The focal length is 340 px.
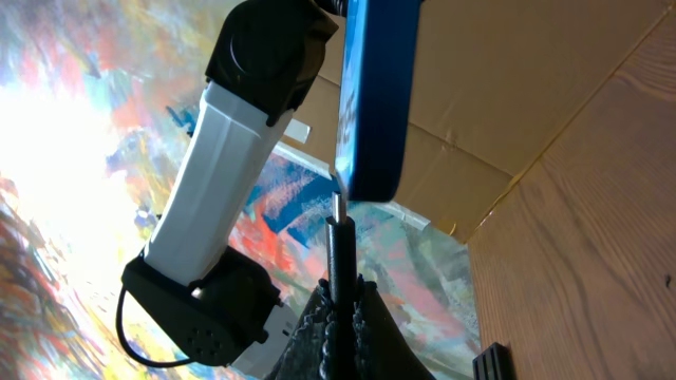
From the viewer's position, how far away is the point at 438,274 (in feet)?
3.151

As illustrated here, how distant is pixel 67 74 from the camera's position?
102.0cm

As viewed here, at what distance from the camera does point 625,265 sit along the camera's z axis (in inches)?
16.03

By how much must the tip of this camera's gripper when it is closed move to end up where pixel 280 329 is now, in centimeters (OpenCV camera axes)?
(-5.4, 10.7, 24.8)

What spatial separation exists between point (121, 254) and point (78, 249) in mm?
244

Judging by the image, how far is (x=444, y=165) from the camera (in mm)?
805

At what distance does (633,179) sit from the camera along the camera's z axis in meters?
0.460

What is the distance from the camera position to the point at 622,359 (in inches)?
14.07

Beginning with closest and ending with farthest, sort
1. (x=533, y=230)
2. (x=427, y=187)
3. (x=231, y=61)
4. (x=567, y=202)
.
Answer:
(x=231, y=61) → (x=567, y=202) → (x=533, y=230) → (x=427, y=187)

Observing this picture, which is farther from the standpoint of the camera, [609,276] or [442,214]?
[442,214]

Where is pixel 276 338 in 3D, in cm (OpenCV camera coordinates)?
(-5.8, 14.8, 33.6)

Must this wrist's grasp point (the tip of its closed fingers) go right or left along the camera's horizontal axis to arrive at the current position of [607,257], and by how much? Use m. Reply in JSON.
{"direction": "right", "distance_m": 0.352}

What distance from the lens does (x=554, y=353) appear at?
0.442m

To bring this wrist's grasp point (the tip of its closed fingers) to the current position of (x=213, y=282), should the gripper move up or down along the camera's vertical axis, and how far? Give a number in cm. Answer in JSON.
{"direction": "down", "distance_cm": 5.7}

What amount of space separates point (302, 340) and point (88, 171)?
139.5cm

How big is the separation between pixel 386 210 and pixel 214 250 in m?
0.661

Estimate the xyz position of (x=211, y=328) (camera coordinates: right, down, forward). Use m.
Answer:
(-0.110, 0.125, 0.304)

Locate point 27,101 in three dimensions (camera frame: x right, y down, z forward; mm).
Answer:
(-1010, -285, 1117)

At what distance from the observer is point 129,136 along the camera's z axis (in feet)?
3.456

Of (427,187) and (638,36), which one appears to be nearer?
(638,36)

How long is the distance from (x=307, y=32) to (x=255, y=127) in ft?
0.236

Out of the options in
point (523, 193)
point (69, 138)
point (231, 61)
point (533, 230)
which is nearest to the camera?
point (231, 61)

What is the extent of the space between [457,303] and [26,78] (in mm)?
1496

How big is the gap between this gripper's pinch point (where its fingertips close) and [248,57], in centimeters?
18.0

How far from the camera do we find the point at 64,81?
103.7 cm

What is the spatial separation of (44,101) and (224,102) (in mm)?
1236

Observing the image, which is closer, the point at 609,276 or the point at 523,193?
the point at 609,276
